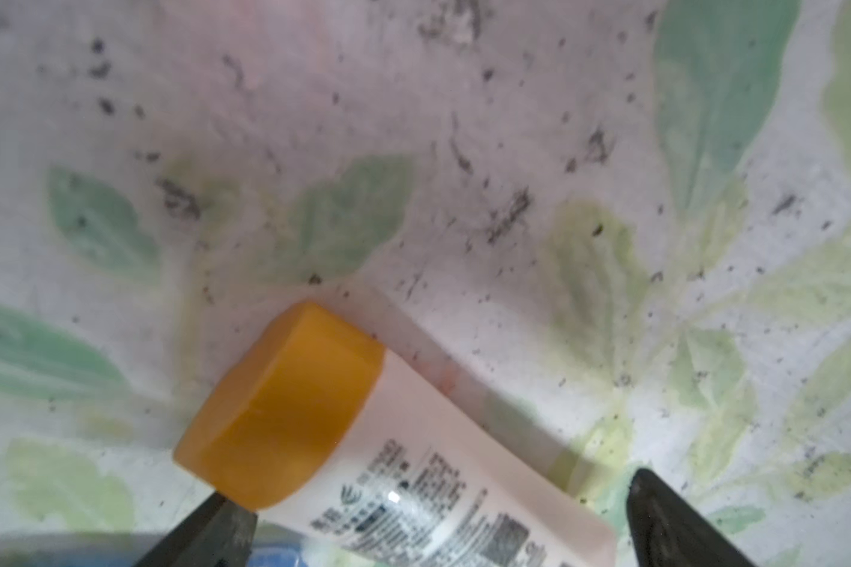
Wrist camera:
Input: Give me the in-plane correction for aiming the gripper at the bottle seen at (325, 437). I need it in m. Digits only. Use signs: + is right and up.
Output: -0.022, +0.030
